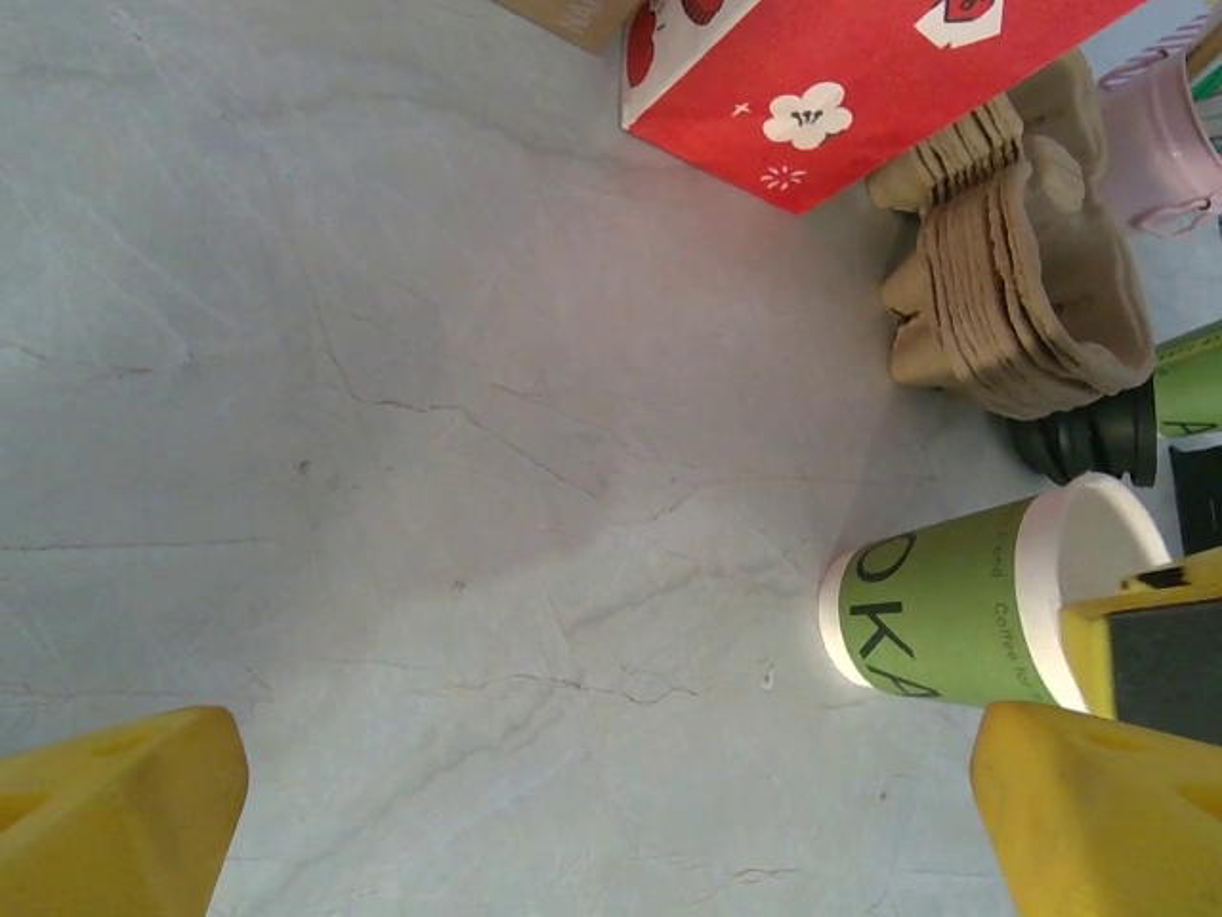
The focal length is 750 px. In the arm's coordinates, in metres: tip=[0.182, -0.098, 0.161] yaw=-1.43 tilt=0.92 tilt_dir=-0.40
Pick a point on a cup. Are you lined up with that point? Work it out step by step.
Cup: pixel (944, 612)
Where the gripper would land if lowered straight down: (313, 716)
Gap right in the picture ≈ 0.197 m
Gap up in the picture ≈ 0.032 m
Picture right, in the arm's axes = (cos(yaw), sin(yaw)) = (cos(-1.43), sin(-1.43)) = (0.140, -0.990)
Picture up, in the arm's axes = (-sin(yaw), cos(yaw)) = (0.990, 0.140)
Move = gap right × picture right + gap up × picture up = 0.197 × (0.140, -0.990) + 0.032 × (0.990, 0.140) = (0.059, -0.191) m
Target = tip + move = (0.182, -0.098) + (0.059, -0.191) = (0.241, -0.289) m
Distance to move = √(0.059² + (-0.191)²) = 0.200 m
Lined up (within 0.02 m)? 0.200 ≥ 0.02, so no
